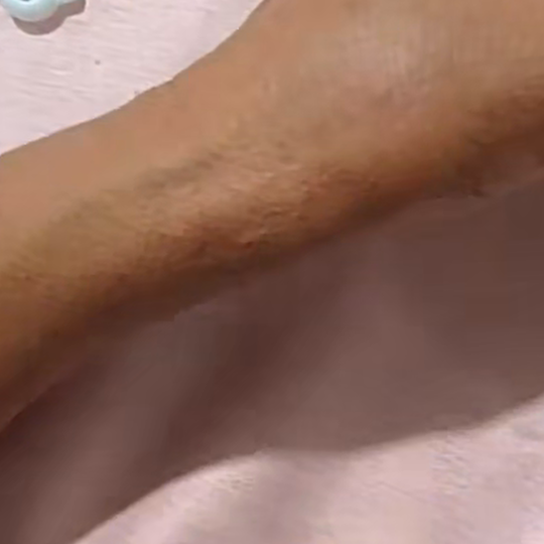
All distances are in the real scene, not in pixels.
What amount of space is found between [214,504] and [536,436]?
2.95 inches

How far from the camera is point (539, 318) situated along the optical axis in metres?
0.186

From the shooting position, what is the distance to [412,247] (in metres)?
0.186

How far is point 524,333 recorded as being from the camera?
18.6 centimetres

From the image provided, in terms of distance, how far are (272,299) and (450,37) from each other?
9.1cm

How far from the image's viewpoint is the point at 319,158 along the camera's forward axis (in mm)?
113

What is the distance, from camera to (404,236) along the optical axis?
186mm

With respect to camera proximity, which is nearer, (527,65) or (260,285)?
(527,65)

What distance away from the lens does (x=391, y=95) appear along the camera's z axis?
0.109 m

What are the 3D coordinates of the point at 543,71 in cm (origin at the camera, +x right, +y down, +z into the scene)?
(3.8, -2.8, 10.8)

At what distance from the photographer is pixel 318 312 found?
18.7 cm

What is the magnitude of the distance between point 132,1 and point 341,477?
0.124 meters

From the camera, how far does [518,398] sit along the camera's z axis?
0.186 metres

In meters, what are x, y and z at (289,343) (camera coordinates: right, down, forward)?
(0.004, 0.016, 0.186)

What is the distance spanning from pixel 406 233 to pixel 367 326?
0.024 m

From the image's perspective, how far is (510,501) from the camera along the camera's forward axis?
0.184 m

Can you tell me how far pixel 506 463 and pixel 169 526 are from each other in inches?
3.05

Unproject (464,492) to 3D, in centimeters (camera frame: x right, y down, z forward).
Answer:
(4.5, 5.0, 18.5)

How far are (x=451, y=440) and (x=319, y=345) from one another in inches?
1.49
